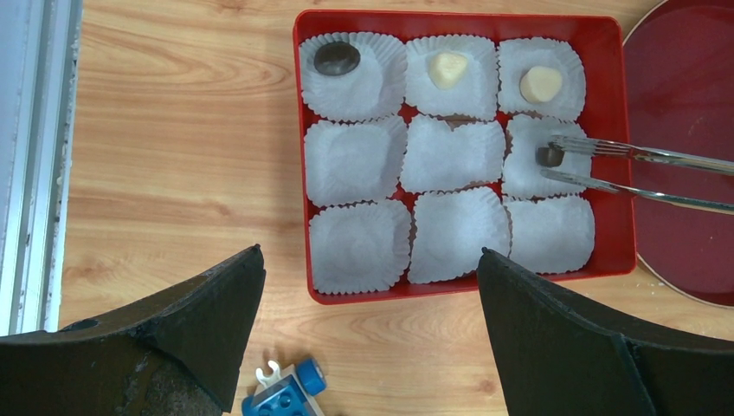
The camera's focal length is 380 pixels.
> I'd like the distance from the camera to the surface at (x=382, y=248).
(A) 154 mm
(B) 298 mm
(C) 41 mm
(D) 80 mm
B
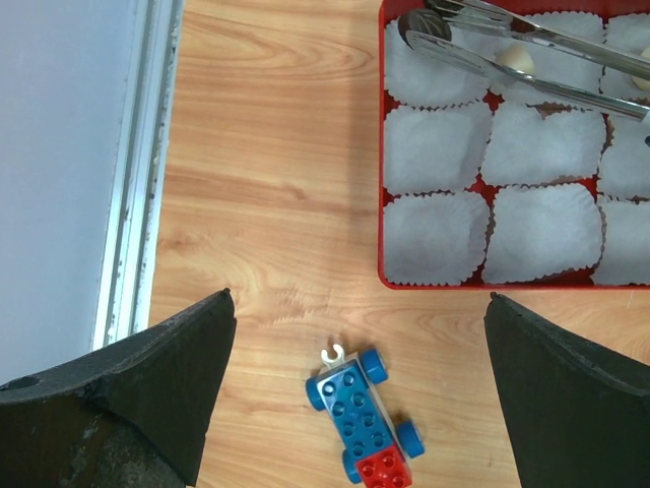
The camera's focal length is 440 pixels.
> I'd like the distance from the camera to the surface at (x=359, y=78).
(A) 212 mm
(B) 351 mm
B
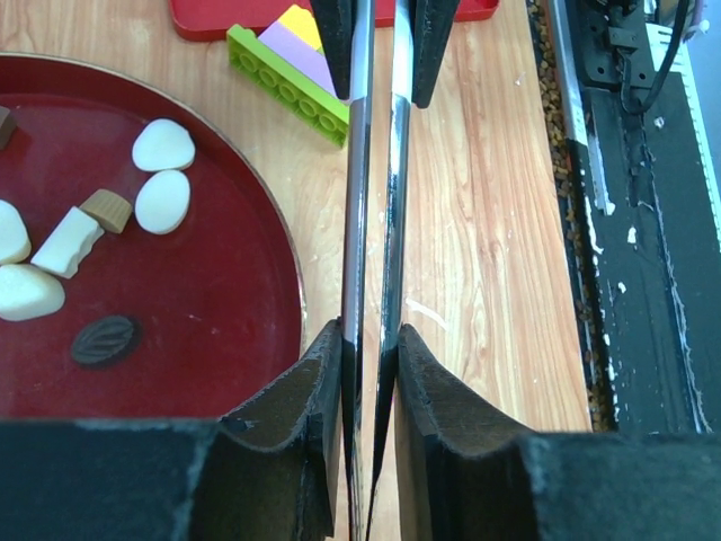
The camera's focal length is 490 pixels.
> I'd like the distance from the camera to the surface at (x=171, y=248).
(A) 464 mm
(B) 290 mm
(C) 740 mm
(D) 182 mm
B
